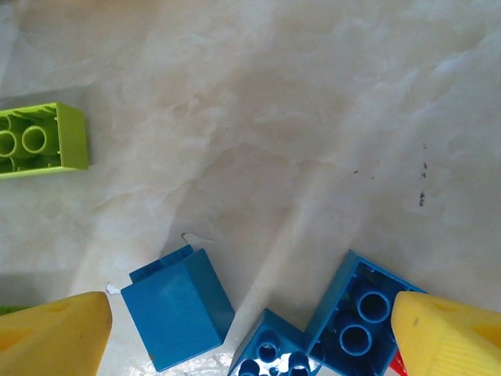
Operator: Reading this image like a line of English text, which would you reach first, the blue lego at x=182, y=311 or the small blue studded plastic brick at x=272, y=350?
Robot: the blue lego
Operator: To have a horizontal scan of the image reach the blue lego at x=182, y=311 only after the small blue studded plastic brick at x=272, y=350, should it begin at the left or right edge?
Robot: right
